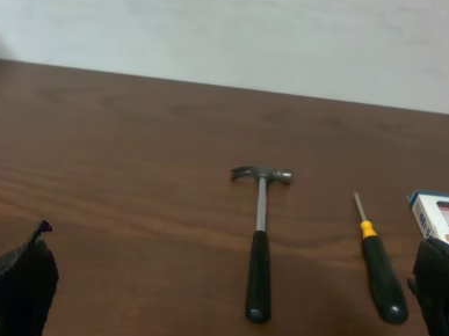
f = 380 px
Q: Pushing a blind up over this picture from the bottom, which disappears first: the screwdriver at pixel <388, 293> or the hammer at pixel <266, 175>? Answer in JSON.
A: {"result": "the screwdriver"}
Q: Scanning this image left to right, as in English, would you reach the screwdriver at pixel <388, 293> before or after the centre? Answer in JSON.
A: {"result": "after"}
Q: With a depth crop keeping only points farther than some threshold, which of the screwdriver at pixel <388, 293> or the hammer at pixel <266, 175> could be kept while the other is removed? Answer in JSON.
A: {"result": "the hammer"}
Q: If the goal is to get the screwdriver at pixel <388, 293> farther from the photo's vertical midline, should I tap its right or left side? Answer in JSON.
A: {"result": "left"}
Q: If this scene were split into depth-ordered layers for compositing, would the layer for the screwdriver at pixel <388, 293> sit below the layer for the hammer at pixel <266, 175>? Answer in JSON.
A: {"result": "no"}
